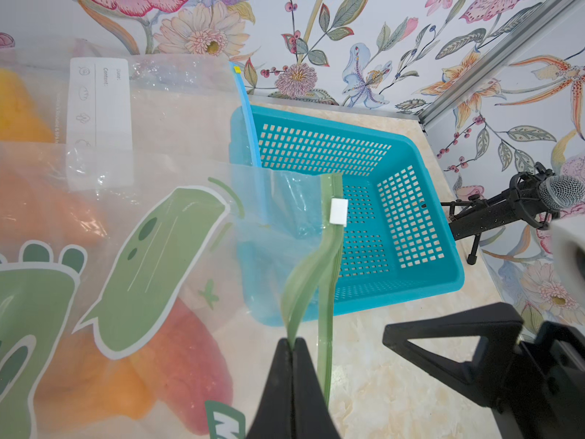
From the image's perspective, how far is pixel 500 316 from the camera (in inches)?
5.80

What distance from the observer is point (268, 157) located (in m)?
0.396

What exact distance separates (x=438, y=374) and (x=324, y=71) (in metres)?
0.503

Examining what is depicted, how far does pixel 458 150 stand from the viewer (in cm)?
69.8

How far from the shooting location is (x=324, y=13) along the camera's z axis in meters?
0.391

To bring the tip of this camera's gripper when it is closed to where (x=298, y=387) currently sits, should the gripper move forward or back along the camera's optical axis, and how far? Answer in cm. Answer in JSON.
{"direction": "back", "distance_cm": 2.6}

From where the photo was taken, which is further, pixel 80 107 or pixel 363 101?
pixel 363 101

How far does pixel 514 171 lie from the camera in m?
0.593

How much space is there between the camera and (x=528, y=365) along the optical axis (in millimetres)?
146

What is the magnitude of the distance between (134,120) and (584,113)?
0.790m

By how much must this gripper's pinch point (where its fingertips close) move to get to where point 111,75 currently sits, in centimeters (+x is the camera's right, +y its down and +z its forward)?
(-18.6, -18.6, 15.3)

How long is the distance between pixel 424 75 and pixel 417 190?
0.336m

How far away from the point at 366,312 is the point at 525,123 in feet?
1.867

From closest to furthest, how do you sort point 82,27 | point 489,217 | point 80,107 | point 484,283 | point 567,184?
point 80,107 < point 82,27 < point 567,184 < point 489,217 < point 484,283

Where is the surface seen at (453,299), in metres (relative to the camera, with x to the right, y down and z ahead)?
(0.328, 0.151, 0.505)

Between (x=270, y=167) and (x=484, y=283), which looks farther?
(x=484, y=283)

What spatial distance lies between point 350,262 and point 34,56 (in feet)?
1.784

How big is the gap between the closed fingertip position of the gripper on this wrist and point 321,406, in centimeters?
3.2

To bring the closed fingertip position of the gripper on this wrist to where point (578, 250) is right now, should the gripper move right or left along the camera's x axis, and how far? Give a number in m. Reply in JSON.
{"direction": "right", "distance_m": 0.115}

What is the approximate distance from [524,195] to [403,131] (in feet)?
1.046

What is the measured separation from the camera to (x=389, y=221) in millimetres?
481

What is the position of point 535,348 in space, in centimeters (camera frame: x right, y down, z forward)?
(14.3, 7.1, 14.6)

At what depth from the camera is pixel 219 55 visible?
0.404 m

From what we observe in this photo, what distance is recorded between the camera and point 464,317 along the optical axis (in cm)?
15.4

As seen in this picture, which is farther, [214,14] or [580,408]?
[214,14]

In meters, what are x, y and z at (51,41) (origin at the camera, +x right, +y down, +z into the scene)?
(-0.323, -0.223, 0.324)

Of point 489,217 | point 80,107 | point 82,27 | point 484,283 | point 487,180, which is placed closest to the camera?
point 80,107
